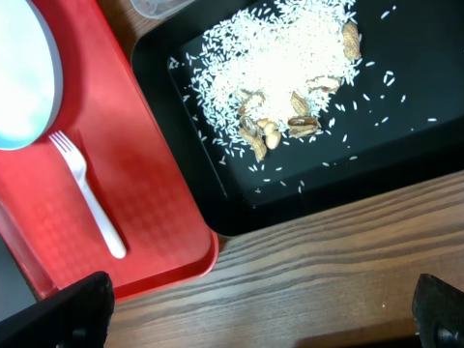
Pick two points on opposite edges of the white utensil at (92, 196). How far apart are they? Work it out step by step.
Physical span ≈ 15.8 cm
Edge pixels: (58, 132), (124, 256)
Span in pixels = √((124 - 58)² + (256 - 132)²) = 140 px
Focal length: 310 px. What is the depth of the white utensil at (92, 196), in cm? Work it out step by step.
Distance from the camera = focal length · physical span / span in pixels = 310 · 15.8 / 140 = 35.0 cm
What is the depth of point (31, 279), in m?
0.419
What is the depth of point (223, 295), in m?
0.357
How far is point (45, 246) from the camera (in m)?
0.412
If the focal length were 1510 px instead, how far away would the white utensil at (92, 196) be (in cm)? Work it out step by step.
Distance from the camera = focal length · physical span / span in pixels = 1510 · 15.8 / 140 = 170.4 cm
